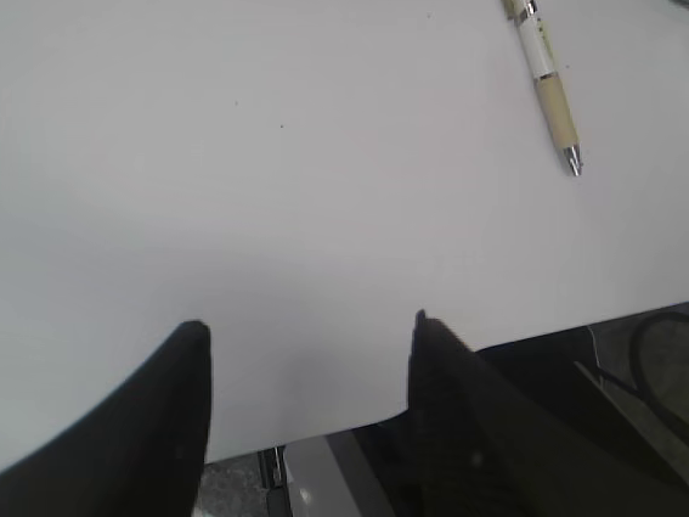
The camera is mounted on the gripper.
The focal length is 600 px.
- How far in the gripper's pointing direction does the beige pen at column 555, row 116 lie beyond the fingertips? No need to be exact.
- 21 cm
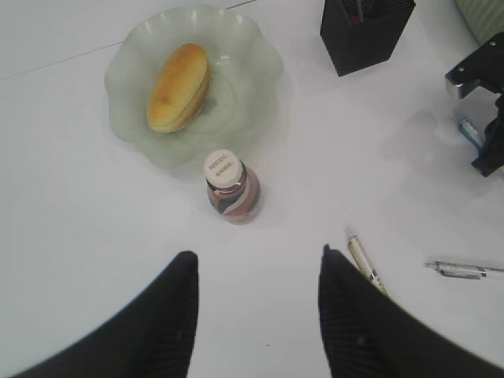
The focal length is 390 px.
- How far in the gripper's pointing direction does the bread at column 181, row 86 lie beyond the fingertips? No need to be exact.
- 36 cm
